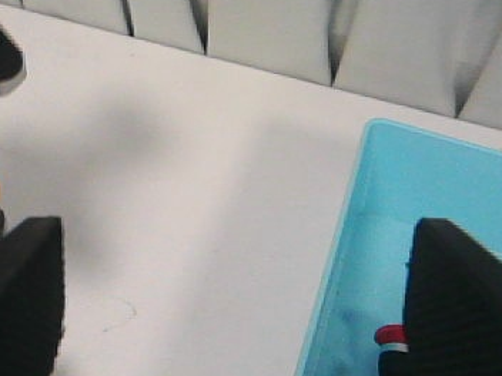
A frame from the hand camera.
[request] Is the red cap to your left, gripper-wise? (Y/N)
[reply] N
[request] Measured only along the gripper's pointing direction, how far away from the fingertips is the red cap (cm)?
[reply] About 27.4 centimetres.
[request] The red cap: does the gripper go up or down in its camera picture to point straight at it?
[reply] Camera frame says down.
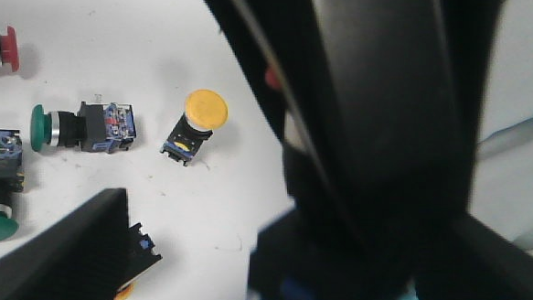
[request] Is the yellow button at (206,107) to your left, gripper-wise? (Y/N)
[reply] Y
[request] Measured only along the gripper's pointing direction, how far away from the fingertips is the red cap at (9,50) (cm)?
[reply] About 27.1 centimetres.
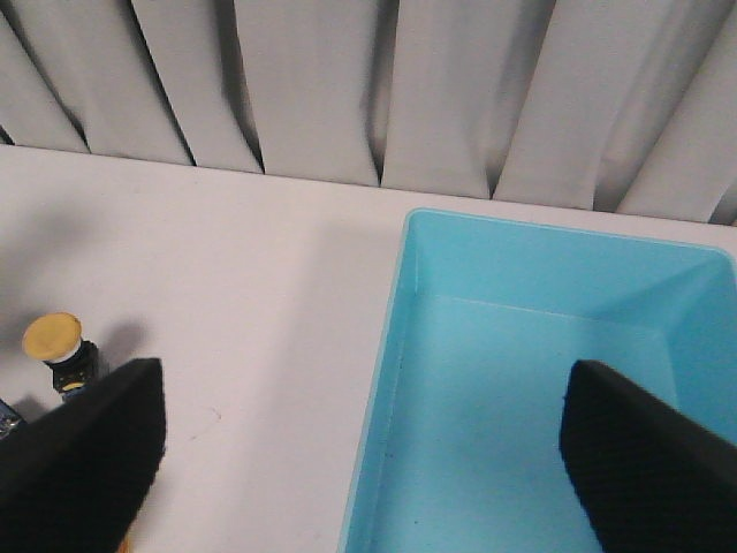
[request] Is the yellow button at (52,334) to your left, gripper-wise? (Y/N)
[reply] Y
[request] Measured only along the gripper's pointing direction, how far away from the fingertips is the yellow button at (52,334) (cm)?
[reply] About 25.4 centimetres.
